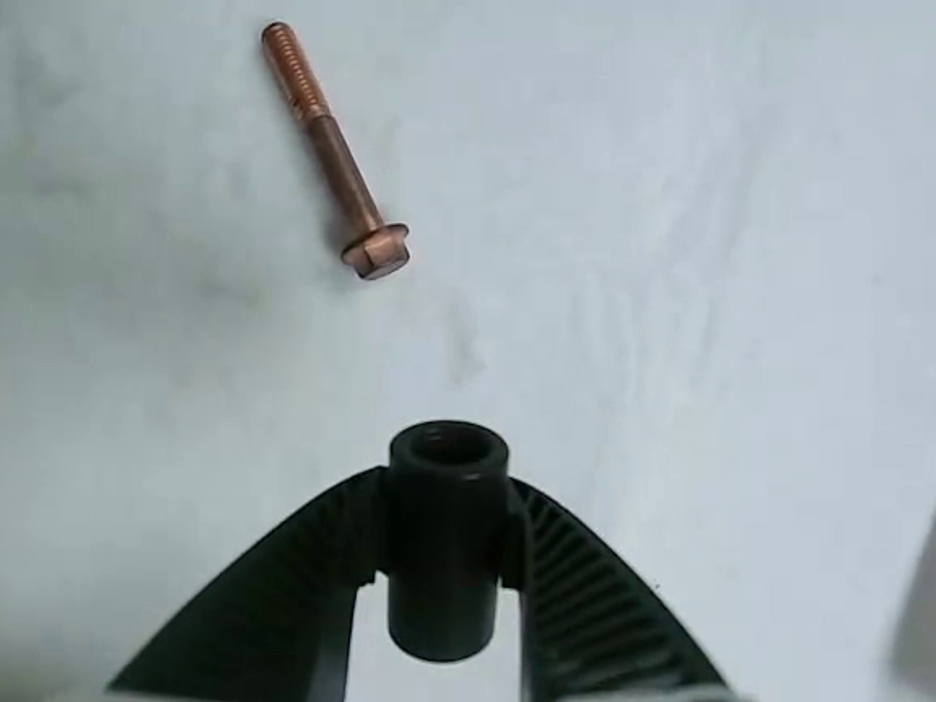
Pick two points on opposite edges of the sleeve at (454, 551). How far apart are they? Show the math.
Actual span ≈ 4.3 cm
Opposite edges: (454, 421), (454, 662)
Span in the image = 662 - 421 = 241 px
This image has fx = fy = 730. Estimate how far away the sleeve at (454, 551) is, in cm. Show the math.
Distance from the camera = focal length · actual span / span in the image = 730 · 4.3 / 241 = 13.0 cm
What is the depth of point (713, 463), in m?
0.23
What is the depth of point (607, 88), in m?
0.22
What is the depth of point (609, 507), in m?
0.22
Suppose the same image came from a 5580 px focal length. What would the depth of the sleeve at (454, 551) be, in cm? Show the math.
Distance from the camera = focal length · actual span / span in the image = 5580 · 4.3 / 241 = 99.6 cm
